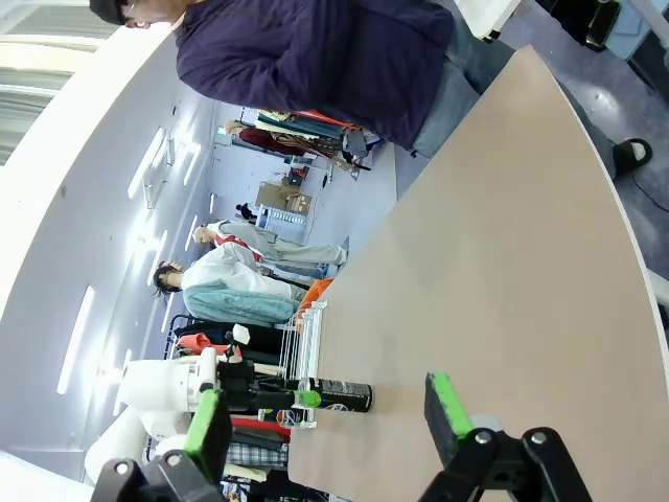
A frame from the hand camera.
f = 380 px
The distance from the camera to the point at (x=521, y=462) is 8.4 cm.
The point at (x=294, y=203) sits 481.5 cm from the camera.
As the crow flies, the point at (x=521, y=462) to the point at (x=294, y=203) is 482.7 cm.
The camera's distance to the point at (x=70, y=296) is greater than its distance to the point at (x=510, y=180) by 219.6 cm.
